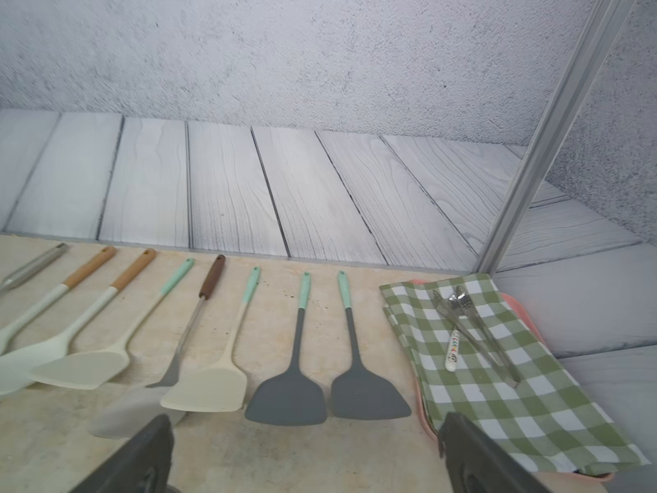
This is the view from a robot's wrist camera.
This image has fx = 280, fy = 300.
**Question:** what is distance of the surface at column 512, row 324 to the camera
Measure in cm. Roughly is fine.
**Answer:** 46 cm

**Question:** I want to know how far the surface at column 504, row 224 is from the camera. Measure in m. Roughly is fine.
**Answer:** 0.56 m

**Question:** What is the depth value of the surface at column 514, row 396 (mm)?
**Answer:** 378 mm

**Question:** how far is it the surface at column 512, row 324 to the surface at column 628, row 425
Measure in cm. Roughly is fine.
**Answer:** 16 cm

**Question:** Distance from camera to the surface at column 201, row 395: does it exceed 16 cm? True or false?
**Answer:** true

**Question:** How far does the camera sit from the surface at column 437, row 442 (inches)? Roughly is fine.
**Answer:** 13 in

